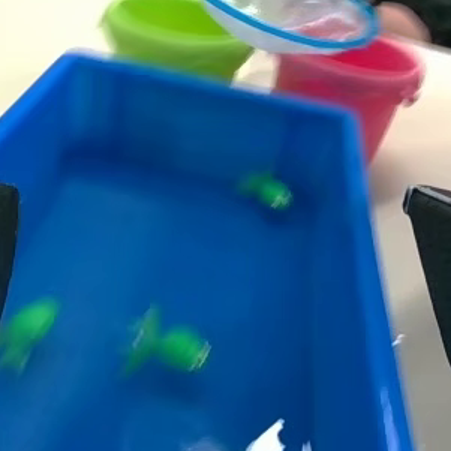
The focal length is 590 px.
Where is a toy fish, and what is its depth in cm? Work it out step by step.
Location: (33, 321)
Opposite edges: (9, 321), (39, 341)
Apparent size = sqrt((39 - 9)**2 + (341 - 321)**2) = 36 px
Real size ~ 1.7 cm
Depth = focal length * real size / apparent size = 590 * 1.7 / 36 = 27.9 cm
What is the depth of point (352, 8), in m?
0.37
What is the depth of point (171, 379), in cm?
25.5
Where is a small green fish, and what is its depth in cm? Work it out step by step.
Location: (262, 186)
Opposite edges: (248, 178), (291, 205)
Apparent size = sqrt((291 - 248)**2 + (205 - 178)**2) = 51 px
Real size ~ 3.3 cm
Depth = focal length * real size / apparent size = 590 * 3.3 / 51 = 38.2 cm
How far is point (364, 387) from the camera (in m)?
0.20
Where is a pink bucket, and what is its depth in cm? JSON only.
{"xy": [372, 80], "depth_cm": 36.6}
